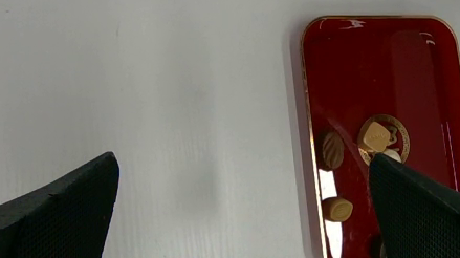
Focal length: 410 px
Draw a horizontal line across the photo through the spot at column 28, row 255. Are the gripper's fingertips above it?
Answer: Yes.
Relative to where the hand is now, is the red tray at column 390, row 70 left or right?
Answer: Right.
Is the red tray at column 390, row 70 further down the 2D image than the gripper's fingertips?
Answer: No.
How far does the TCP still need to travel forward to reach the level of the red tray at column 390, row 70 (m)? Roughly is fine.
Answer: Around 0.21 meters.
